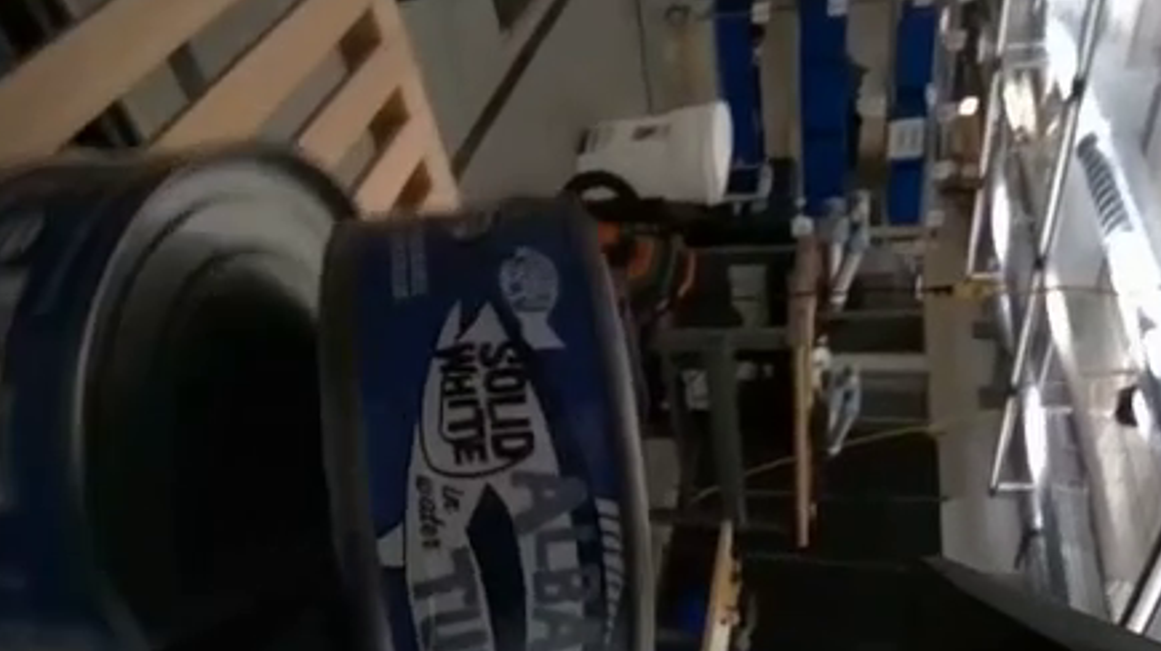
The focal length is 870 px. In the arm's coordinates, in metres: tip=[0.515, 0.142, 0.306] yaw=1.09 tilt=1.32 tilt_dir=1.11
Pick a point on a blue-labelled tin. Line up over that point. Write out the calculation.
Blue-labelled tin: pixel (489, 489)
Going straight down, the gripper lands at: (275, 547)
Error right in the picture ≈ -0.015 m (measured in the arm's xy plane; from this camera angle, the point appears right of the landing spot)
Error up in the picture ≈ 0.018 m
Picture right, in the arm's axes = (cos(yaw), sin(yaw)) = (cos(1.09), sin(1.09)) = (0.462, 0.887)
Picture up, in the arm's axes = (-sin(yaw), cos(yaw)) = (-0.887, 0.462)
Move = error right * picture right + error up * picture up = -0.015 * (0.462, 0.887) + 0.018 * (-0.887, 0.462) = (-0.023, -0.005) m
Target = tip + move = (0.515, 0.142) + (-0.023, -0.005) = (0.492, 0.137) m
Distance to move = sqrt((-0.023)^2 + (-0.005)^2) = 0.024 m
Lined up already (within 0.02 m)? 0.024 >= 0.02, so no
